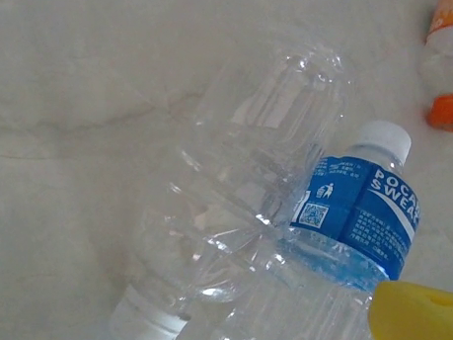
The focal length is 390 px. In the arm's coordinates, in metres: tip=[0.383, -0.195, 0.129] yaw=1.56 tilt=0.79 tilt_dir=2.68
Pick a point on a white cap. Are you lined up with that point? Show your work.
White cap: at (148, 330)
Where the gripper would land if it went straight down: (86, 276)
Error right in the picture ≈ 0.020 m
Error up in the picture ≈ -0.021 m
Picture right, in the arm's axes = (cos(yaw), sin(yaw)) = (cos(1.56), sin(1.56)) = (0.011, 1.000)
Picture up, in the arm's axes = (-sin(yaw), cos(yaw)) = (-1.000, 0.011)
Move = error right * picture right + error up * picture up = 0.020 * (0.011, 1.000) + (-0.021) * (-1.000, 0.011) = (0.021, 0.020) m
New position = tip + move = (0.383, -0.195) + (0.021, 0.020) = (0.404, -0.175) m
Distance to move = sqrt(0.021^2 + 0.020^2) = 0.029 m
Lined up (within 0.02 m)? 0.029 >= 0.02, so no
